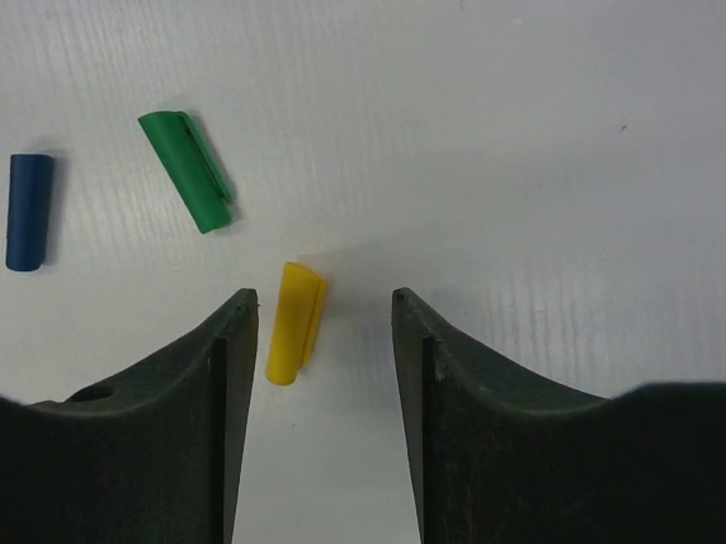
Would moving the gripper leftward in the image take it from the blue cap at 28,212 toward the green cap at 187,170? no
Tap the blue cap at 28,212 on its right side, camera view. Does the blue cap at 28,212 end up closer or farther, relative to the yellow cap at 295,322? farther
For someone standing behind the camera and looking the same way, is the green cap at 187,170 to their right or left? left
